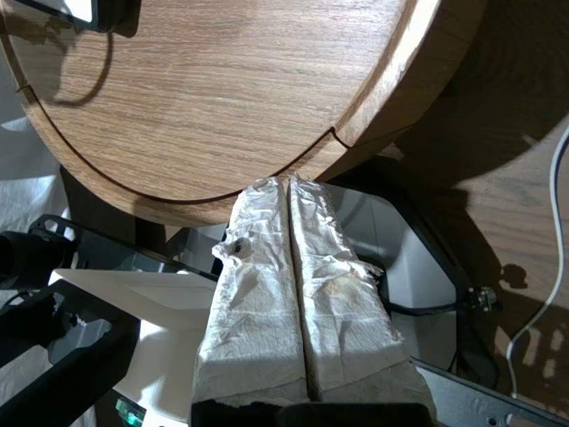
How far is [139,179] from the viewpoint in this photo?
0.332 meters

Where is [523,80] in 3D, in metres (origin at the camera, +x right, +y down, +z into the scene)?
(0.362, -0.202, 0.704)

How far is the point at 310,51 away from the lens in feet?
0.781

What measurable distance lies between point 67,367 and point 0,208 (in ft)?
2.012

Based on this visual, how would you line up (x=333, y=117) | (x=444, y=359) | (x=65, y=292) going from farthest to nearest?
(x=444, y=359), (x=65, y=292), (x=333, y=117)

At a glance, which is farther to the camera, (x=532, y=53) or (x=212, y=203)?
(x=532, y=53)

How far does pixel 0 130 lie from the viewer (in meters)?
0.677

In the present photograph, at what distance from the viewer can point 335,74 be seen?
9.29 inches

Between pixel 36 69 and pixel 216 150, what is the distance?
0.210m

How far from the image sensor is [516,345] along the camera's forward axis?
32.24 inches

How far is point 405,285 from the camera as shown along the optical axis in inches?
24.79

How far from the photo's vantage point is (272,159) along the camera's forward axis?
269mm

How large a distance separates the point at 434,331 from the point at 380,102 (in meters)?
0.466

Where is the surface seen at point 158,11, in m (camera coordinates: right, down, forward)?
(-0.081, -0.129, 0.276)

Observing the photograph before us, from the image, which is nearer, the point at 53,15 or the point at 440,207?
the point at 53,15

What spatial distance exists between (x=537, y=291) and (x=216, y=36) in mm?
736

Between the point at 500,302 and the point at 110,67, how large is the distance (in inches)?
29.91

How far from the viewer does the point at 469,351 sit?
2.021ft

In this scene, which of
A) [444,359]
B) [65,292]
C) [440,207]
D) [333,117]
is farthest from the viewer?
[440,207]

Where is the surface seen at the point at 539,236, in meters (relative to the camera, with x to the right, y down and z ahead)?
(0.413, 0.039, 0.752)

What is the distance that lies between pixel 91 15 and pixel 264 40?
0.127 metres

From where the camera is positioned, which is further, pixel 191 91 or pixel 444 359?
pixel 444 359

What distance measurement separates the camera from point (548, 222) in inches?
29.13
